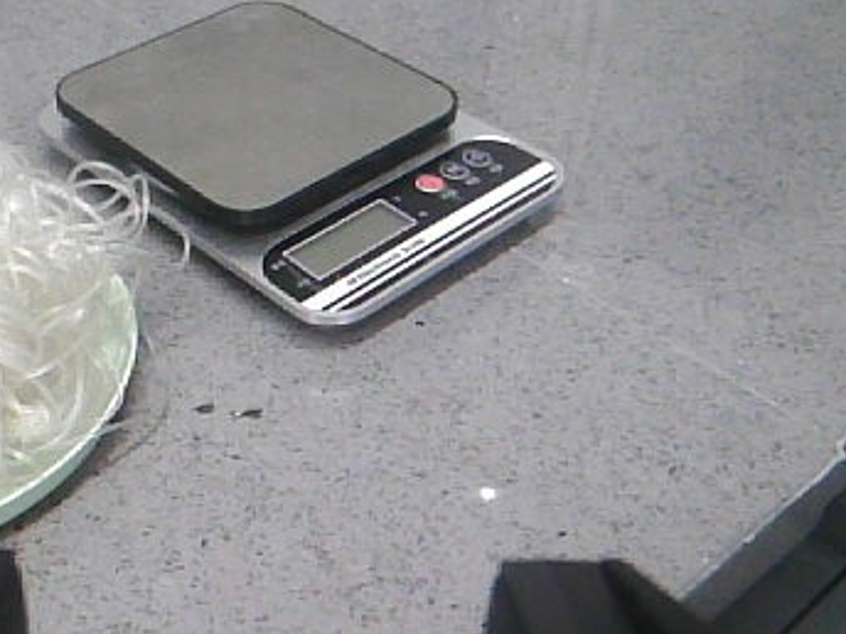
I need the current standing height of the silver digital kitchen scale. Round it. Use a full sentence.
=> In this pose, the height of the silver digital kitchen scale is 4 cm.
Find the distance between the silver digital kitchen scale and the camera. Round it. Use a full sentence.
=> Relative to the camera, the silver digital kitchen scale sits at a depth of 49 cm.
